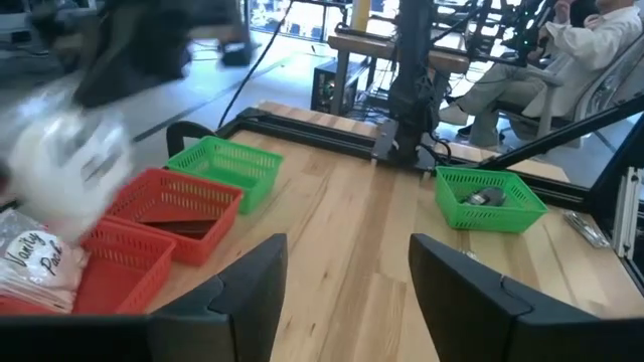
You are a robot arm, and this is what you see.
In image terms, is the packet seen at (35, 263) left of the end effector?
yes
